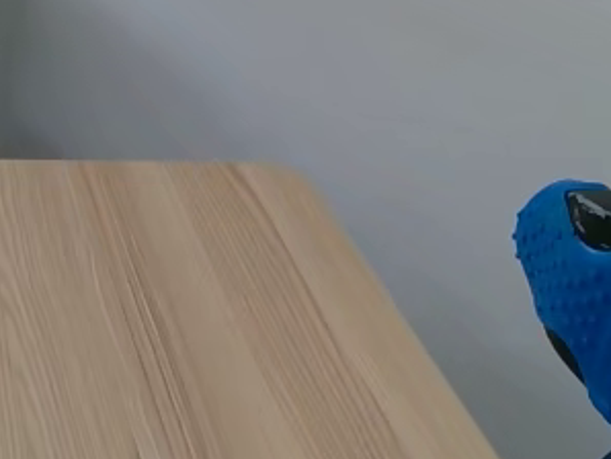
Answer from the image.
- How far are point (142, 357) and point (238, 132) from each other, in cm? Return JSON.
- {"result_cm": 62.5}
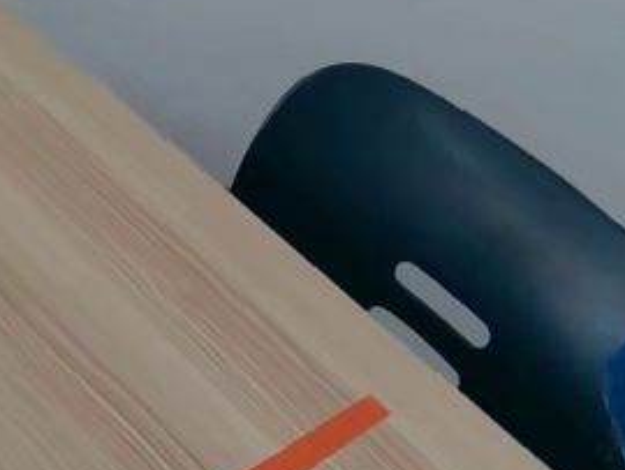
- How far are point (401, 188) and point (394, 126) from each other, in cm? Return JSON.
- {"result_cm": 5.5}
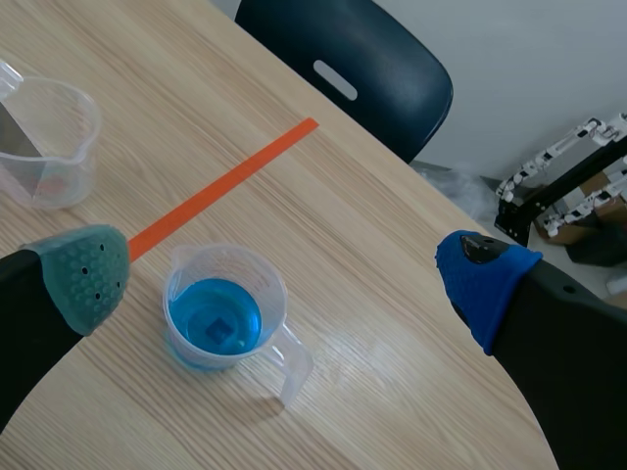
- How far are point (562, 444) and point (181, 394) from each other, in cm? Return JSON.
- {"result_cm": 30.6}
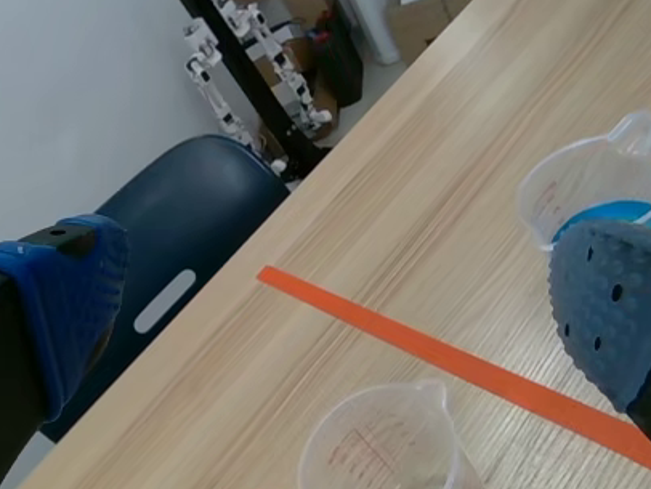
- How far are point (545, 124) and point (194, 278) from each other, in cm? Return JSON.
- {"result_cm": 48.8}
